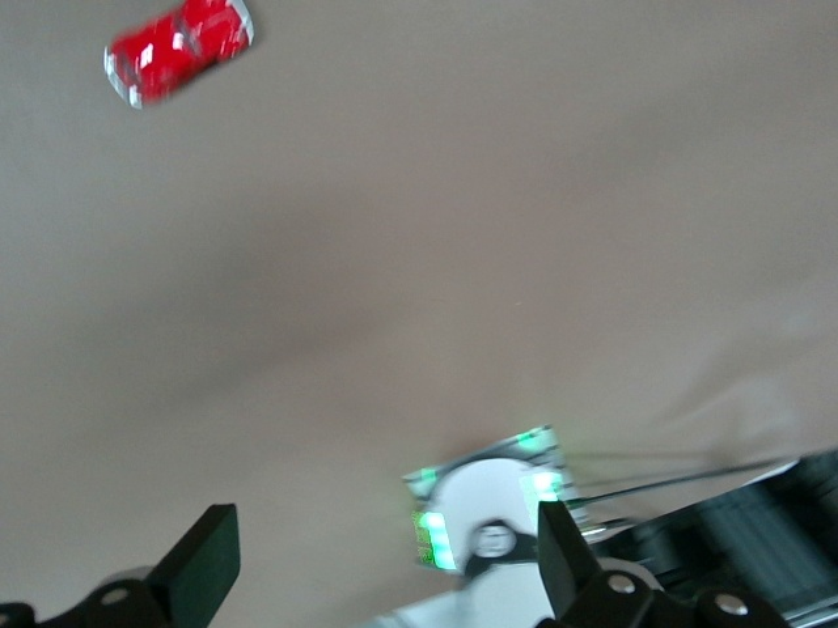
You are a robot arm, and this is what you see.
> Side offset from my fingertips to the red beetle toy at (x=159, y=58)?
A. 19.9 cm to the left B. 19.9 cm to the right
A
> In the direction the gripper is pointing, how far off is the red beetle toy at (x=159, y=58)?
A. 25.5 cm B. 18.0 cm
A
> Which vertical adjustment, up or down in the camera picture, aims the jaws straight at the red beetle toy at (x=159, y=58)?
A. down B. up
B
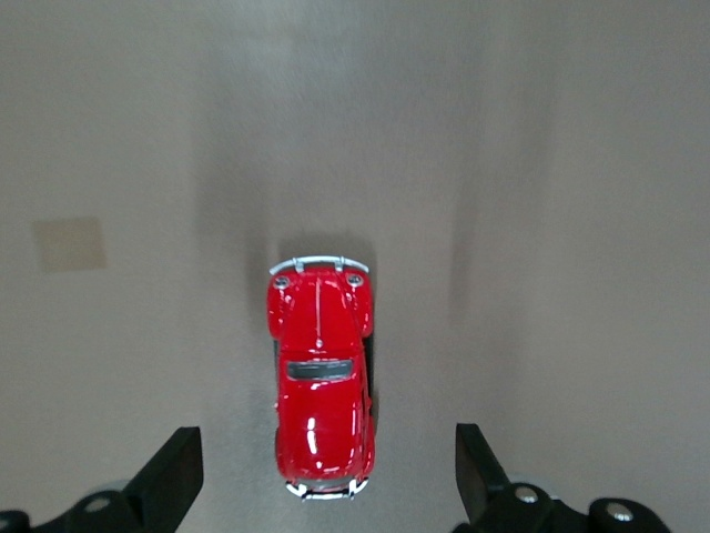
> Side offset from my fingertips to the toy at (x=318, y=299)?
0.5 cm to the left
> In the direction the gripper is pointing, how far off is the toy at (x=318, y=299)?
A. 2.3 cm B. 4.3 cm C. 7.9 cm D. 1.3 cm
D
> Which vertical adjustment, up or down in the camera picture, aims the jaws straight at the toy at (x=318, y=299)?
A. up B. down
A
